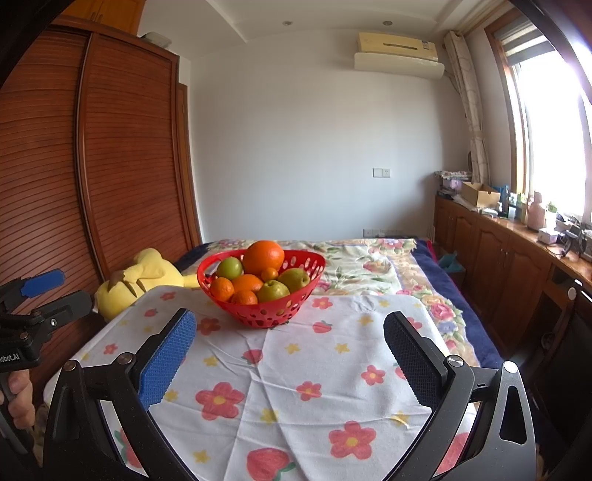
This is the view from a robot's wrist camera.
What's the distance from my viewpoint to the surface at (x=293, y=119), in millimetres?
~1903 mm

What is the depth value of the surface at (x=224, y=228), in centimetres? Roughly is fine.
~243 cm

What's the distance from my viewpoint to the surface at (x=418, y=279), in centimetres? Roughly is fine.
~99 cm

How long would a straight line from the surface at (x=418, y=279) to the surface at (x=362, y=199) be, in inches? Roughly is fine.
~49 in

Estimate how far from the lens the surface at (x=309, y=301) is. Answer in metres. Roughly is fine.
~0.47 m

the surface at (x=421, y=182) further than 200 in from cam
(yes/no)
no

